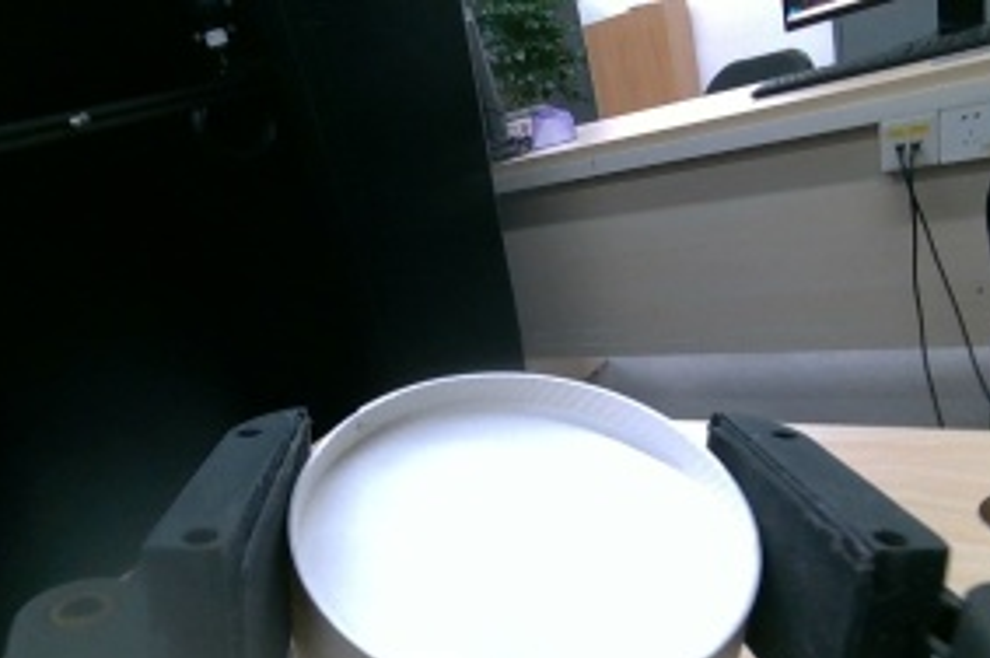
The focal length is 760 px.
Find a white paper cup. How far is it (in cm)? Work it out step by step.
Pixel: (526, 547)
Opposite edges: (299, 607), (746, 607)
Size in the image = 746 - 299 = 447 px
Real size ≈ 4.5 cm
Depth = focal length * real size / size in the image = 760 * 4.5 / 447 = 7.7 cm
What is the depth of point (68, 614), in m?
0.065
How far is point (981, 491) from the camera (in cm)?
39.5
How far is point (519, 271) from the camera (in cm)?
177.4
